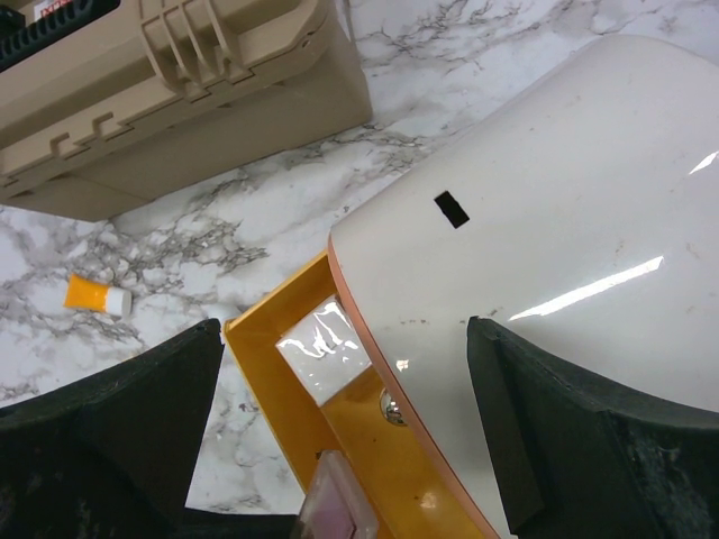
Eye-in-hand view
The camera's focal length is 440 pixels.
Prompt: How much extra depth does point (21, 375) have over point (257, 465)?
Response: about 14 cm

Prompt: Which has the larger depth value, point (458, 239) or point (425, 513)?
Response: point (425, 513)

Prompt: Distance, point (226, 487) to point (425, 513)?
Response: about 27 cm

